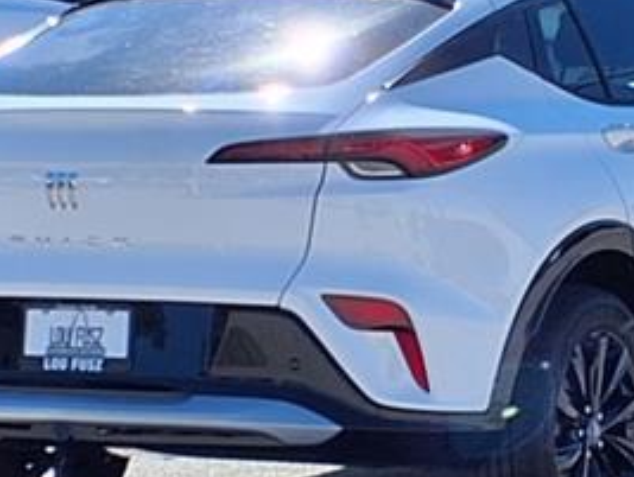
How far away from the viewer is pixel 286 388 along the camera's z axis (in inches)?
243

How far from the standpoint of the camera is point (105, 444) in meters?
6.44

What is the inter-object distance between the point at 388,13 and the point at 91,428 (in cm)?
143

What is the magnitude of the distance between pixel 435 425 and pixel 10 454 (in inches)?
66.3

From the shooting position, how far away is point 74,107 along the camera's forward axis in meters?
6.56

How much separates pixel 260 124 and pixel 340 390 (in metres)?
0.72

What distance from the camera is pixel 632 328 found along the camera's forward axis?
6.77 metres

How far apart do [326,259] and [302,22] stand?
954 millimetres

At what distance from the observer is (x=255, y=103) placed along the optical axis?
21.0 ft

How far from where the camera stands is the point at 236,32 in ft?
22.6

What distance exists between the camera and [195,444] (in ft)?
20.6

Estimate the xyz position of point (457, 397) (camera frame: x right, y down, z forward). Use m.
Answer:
(0.35, 0.40, 6.22)

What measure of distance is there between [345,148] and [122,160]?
0.60 meters

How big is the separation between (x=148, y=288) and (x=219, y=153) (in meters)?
0.39

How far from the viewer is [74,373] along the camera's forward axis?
642 centimetres

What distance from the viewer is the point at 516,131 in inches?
255

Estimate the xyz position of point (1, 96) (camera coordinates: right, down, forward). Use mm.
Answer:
(-870, -393, 6815)

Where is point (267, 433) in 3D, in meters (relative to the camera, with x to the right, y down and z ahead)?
(-0.12, 0.49, 6.15)
